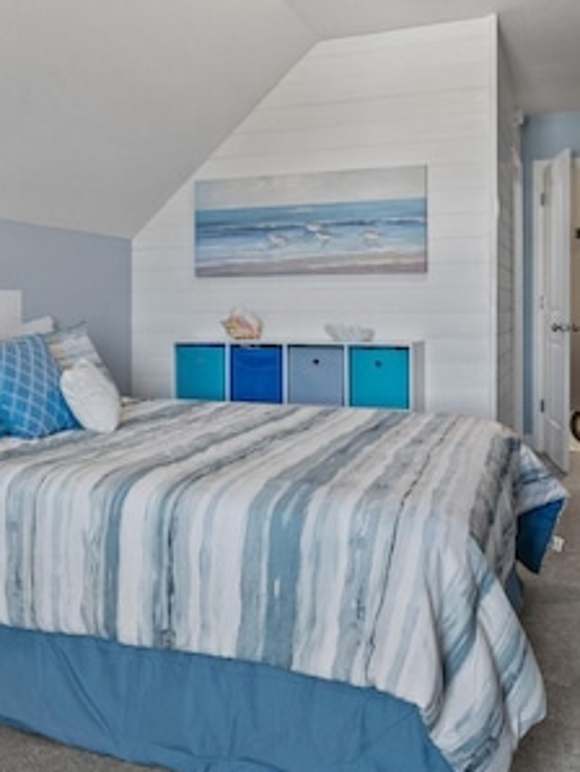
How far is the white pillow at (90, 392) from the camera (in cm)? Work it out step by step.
Opposite edges: (74, 363), (112, 432)
Physical size ≈ 28.0 cm
Size in pixels = sqrt((112 - 74)^2 + (432 - 363)^2) = 79 px
Focal length ≈ 760 px
Distance from the camera = focal length * physical size / size in pixels = 760 * 28.0 / 79 = 269.4 cm
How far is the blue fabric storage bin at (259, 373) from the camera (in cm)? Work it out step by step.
Opposite edges: (255, 344), (255, 402)
Physical size ≈ 31.3 cm
Size in pixels = 402 - 344 = 58 px
Distance from the camera = focal length * physical size / size in pixels = 760 * 31.3 / 58 = 410.1 cm
